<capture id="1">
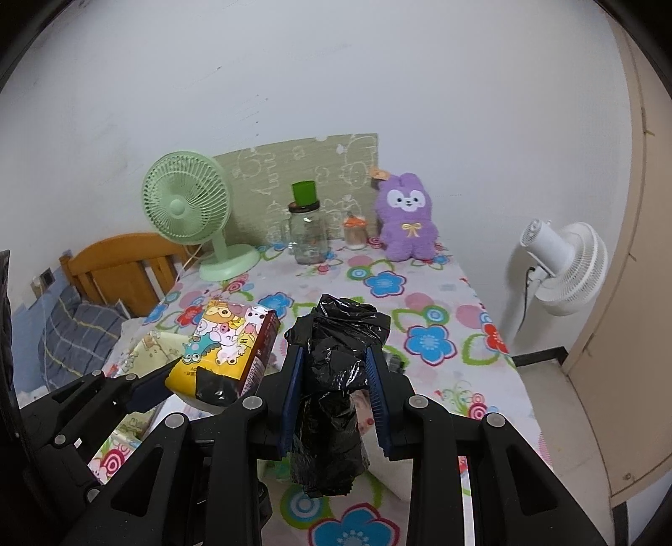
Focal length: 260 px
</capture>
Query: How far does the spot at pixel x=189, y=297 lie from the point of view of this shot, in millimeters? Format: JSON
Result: {"answer_mm": 543}
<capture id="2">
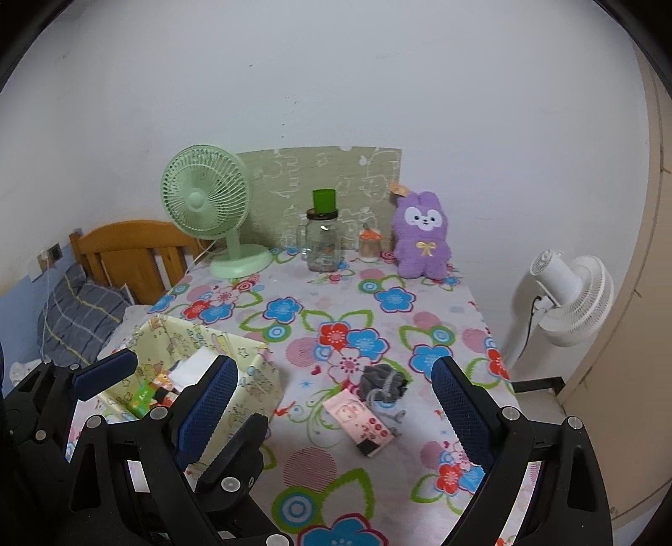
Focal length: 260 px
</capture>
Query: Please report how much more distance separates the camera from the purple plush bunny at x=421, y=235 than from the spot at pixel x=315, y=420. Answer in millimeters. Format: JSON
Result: {"answer_mm": 262}
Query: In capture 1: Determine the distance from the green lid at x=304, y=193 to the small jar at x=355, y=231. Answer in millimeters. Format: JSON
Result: {"answer_mm": 161}
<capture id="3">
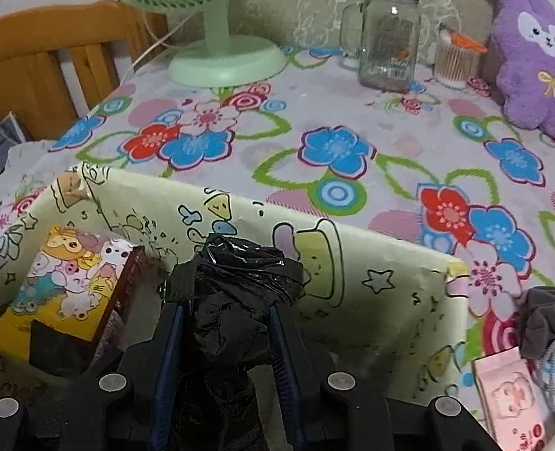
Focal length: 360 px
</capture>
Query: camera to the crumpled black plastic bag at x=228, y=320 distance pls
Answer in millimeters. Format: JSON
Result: {"answer_mm": 105}
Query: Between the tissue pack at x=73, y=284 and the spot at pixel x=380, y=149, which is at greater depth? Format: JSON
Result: {"answer": "spot at pixel x=380, y=149"}
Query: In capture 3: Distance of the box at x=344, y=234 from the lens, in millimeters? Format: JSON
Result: {"answer_mm": 136}
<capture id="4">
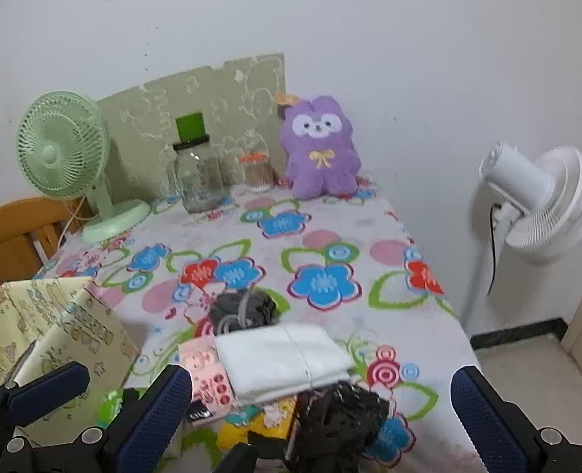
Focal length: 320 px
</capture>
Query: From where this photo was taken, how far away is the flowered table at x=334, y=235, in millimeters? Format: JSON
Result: {"answer_mm": 441}
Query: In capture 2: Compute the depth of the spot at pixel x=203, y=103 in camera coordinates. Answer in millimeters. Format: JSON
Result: {"answer_mm": 529}
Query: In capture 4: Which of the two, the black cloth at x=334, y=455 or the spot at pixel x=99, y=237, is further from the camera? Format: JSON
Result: {"answer": "spot at pixel x=99, y=237"}
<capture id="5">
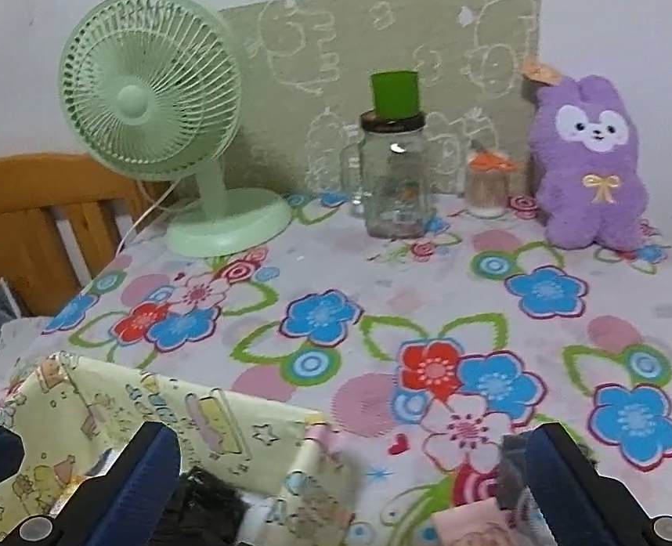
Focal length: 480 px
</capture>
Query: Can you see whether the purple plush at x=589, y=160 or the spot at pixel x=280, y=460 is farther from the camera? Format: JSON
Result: {"answer": "purple plush at x=589, y=160"}
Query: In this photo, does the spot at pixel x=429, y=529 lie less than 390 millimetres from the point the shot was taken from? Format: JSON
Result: {"answer": true}
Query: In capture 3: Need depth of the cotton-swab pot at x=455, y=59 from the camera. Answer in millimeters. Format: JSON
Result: {"answer_mm": 421}
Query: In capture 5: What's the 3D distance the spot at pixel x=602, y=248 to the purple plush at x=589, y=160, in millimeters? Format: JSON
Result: {"answer_mm": 103}
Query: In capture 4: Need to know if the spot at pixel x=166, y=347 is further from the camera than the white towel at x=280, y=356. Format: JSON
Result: {"answer": true}
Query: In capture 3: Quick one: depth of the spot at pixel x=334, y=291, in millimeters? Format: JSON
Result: {"answer_mm": 153}
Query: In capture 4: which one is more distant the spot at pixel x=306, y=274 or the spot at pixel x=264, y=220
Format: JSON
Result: {"answer": "spot at pixel x=264, y=220"}
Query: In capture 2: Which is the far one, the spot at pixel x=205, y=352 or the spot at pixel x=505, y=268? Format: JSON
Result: {"answer": "spot at pixel x=505, y=268"}
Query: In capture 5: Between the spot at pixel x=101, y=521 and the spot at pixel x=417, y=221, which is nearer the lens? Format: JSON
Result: {"answer": "spot at pixel x=101, y=521"}
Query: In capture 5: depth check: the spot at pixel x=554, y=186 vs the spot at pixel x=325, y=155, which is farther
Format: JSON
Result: {"answer": "spot at pixel x=325, y=155"}
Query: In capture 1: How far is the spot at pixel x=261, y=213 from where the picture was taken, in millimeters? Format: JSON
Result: {"answer_mm": 688}
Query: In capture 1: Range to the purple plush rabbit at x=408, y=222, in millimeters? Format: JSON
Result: {"answer_mm": 548}
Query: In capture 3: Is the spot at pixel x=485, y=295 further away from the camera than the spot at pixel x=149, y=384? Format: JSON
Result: {"answer": true}
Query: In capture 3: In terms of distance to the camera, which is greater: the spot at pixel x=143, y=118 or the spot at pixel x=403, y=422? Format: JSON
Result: {"answer": "spot at pixel x=143, y=118"}
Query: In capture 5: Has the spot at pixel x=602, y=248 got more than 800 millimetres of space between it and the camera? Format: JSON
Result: {"answer": false}
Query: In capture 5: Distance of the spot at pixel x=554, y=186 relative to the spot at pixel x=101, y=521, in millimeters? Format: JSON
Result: {"answer_mm": 537}
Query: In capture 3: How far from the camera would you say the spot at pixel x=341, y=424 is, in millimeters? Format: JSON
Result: {"answer_mm": 72}
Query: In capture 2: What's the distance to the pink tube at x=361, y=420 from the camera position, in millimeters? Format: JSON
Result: {"answer_mm": 279}
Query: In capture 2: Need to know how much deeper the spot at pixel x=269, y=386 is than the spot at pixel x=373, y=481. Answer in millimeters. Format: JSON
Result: {"answer_mm": 58}
